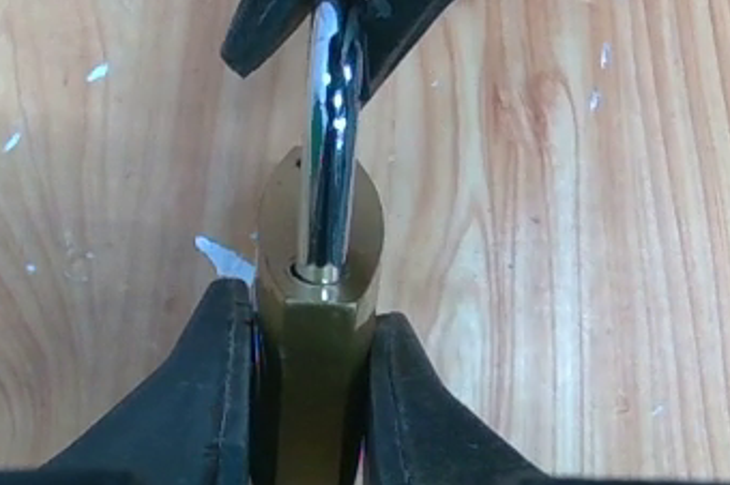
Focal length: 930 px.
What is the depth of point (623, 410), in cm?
16.9
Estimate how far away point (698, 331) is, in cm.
17.6
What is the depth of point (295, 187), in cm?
11.6
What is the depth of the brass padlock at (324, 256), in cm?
11.8
